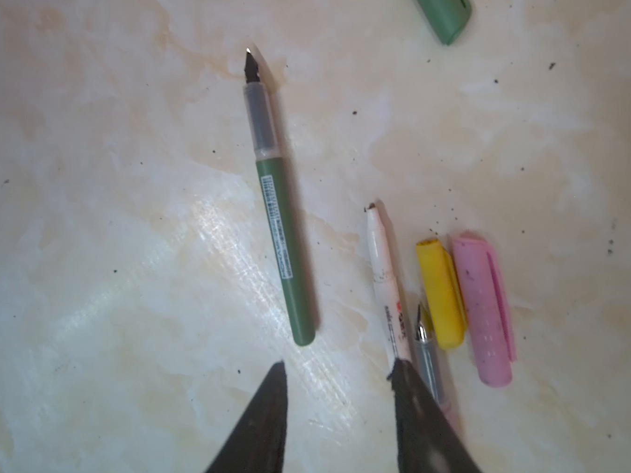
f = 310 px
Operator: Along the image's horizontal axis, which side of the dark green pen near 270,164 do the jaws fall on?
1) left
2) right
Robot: 2
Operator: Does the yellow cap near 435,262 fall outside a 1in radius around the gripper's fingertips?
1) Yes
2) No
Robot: 1
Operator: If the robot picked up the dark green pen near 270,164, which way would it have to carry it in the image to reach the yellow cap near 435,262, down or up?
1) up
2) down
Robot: 2
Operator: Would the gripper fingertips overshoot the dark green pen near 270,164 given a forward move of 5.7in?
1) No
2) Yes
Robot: 2
